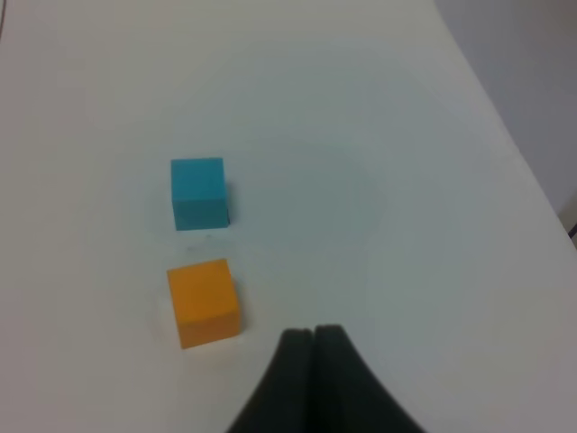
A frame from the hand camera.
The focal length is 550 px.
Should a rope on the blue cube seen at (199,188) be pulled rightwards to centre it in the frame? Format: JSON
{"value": "yes"}
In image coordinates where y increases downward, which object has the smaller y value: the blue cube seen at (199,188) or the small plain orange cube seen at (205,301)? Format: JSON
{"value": "the blue cube"}
